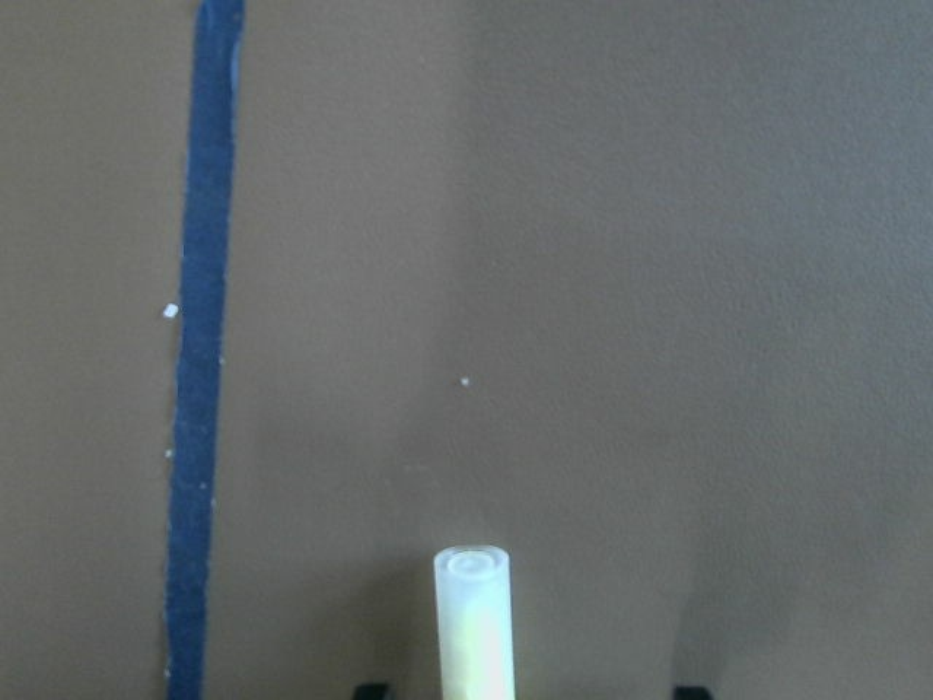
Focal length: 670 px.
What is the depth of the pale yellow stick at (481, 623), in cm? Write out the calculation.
True span ≈ 1.6 cm
Endpoints: (438, 625), (511, 622)
Span in pixels = √((511 − 438)² + (625 − 622)²) = 73 px
Distance from the camera = focal length × true span / span in pixels = 670 × 1.6 / 73 = 14.7 cm
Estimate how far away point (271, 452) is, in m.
0.15
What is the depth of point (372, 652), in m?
0.15
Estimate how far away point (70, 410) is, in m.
0.15
